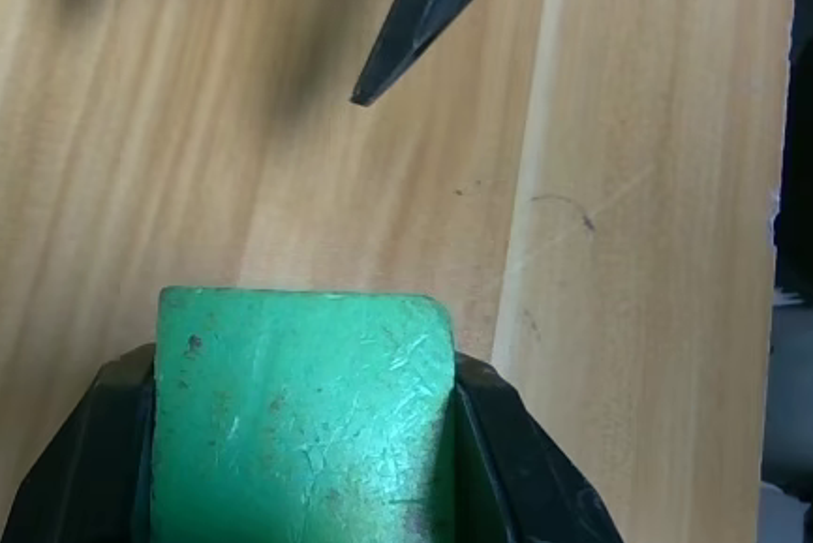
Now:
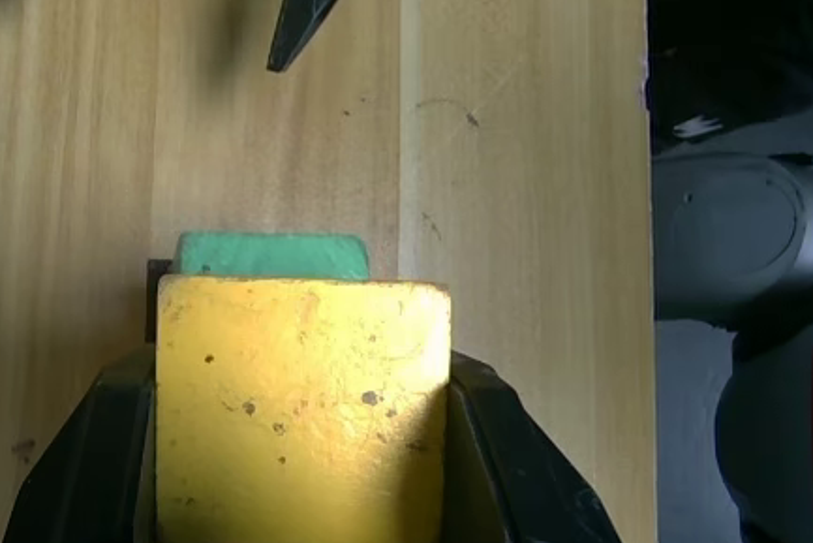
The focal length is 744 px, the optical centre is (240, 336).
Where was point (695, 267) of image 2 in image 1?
[785, 428]
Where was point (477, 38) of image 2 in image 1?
[604, 142]
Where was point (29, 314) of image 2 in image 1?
[97, 337]
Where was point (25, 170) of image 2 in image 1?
[123, 190]
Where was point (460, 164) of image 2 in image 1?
[570, 265]
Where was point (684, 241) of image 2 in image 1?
[775, 398]
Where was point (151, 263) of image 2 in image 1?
hidden
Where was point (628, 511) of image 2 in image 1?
out of view
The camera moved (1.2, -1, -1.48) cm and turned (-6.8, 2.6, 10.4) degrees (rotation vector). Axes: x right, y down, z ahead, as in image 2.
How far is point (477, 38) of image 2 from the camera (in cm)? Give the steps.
Same point in image 1: (604, 142)
Lens distortion: small
With the camera's turn undone = (604, 142) rotated by (6.8, -2.6, -10.4) degrees = (528, -13)
Parallax in x = 528 - 477 = 51 px
Pixels from centre = 528 - 240 = 288 px
Depth = (focal length · move right - pixels from centre · move ahead) / parallax = (744 · 1.2 - 288 · (-1.48)) / 51 = (892.8 - (-426.24)) / 51 = 1319.04 / 51 = 25.9 cm
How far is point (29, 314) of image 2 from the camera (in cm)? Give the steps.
Same point in image 1: (97, 337)
Lens distortion: small
With the camera's turn undone = (97, 337) rotated by (6.8, -2.6, -10.4) degrees = (56, 278)
Parallax in y = 278 - 314 = -36 px
Pixels from centre = 278 - 336 = -58 px
Depth = (focal length · move down - pixels from centre · move ahead) / parallax = (744 · (-1) - (-58) · (-1.48)) / (-36) = (-744 - 85.84) / (-36) = -829.84 / (-36) = 23.1 cm
